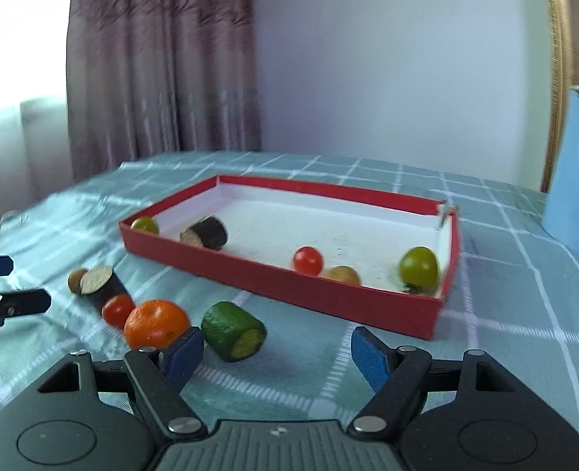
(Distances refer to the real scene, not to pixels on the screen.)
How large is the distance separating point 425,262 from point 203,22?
1.350 metres

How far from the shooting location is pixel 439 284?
0.742 ft

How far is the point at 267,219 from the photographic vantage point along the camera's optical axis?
37.2 centimetres

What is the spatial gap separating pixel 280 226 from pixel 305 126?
1.058 metres

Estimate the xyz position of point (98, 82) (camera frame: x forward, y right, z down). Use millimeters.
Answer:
(851, -650, -544)

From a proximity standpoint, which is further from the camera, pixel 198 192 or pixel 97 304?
pixel 198 192

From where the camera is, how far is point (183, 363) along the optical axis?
0.322 feet

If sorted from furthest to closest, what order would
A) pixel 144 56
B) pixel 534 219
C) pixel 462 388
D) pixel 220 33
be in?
1. pixel 220 33
2. pixel 144 56
3. pixel 534 219
4. pixel 462 388

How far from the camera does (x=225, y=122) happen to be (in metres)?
1.330

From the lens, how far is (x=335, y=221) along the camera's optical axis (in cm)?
36.2

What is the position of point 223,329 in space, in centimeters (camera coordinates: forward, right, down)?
(17.6, -3.8, 5.4)

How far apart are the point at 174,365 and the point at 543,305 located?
296 millimetres

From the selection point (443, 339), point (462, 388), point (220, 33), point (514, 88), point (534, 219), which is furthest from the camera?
point (220, 33)

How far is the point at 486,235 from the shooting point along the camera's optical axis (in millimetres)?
336

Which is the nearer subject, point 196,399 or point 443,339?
point 196,399

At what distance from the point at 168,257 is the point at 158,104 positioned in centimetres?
92.3

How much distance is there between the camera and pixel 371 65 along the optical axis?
102.9 cm

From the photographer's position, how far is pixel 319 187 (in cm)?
39.1

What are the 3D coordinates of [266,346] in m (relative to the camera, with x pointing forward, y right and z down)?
(0.196, -0.015, 0.072)

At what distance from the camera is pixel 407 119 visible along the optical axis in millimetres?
1035

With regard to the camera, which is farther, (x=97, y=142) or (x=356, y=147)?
(x=356, y=147)

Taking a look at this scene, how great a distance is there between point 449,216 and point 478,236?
0.057m

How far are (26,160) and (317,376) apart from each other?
1.111m
